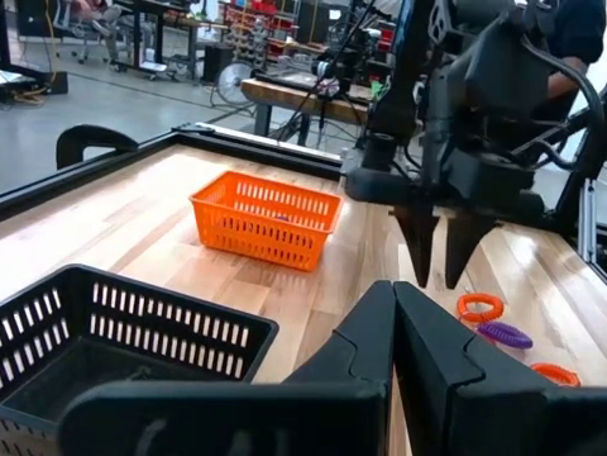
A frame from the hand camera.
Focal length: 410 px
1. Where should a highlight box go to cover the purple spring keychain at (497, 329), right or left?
right
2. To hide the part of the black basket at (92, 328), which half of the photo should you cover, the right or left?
left
